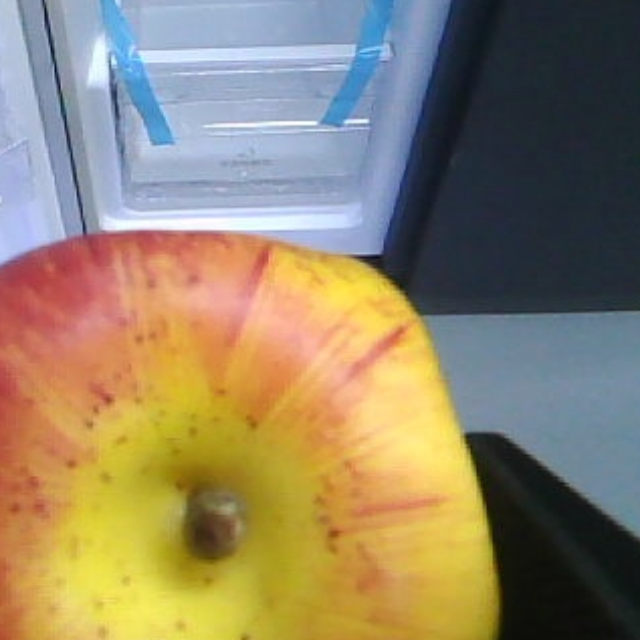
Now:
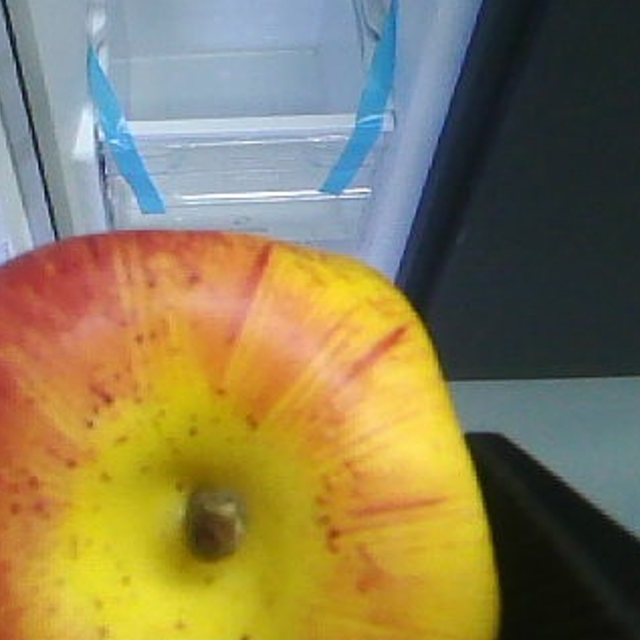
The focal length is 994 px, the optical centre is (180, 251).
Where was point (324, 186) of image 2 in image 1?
[325, 117]
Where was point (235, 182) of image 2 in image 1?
[240, 113]
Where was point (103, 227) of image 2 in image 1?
[116, 155]
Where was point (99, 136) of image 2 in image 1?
[112, 64]
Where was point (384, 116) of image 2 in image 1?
[383, 46]
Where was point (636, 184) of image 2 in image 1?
[619, 103]
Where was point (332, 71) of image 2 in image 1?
[334, 16]
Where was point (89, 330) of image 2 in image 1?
moved
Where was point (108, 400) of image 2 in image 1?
moved
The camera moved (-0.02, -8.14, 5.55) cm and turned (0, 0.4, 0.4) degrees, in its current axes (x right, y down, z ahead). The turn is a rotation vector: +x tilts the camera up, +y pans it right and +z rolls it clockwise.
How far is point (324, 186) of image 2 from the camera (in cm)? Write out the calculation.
Same point in image 1: (325, 117)
Lens distortion: small
With the camera's turn undone = (325, 117) rotated by (0, -0.4, -0.4) degrees = (317, 116)
Parallax in y = 116 − 186 = -70 px
Pixels from centre = 116 − 251 = -135 px
Depth = (focal length × move down − pixels from centre × move ahead) ÷ parallax = (994 × (-8.14) − (-135) × 5.55) ÷ (-70) = (-8091.16 − (-749.25)) ÷ (-70) = -7341.91 ÷ (-70) = 104.9 cm
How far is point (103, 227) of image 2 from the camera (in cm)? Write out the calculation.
Same point in image 1: (116, 155)
Lens distortion: small
With the camera's turn undone = (116, 155) rotated by (0, -0.4, -0.4) degrees = (108, 155)
Parallax in y = 155 − 227 = -72 px
Pixels from centre = 155 − 251 = -96 px
Depth = (focal length × move down − pixels from centre × move ahead) ÷ parallax = (994 × (-8.14) − (-96) × 5.55) ÷ (-72) = (-8091.16 − (-532.8)) ÷ (-72) = -7558.36 ÷ (-72) = 105.0 cm
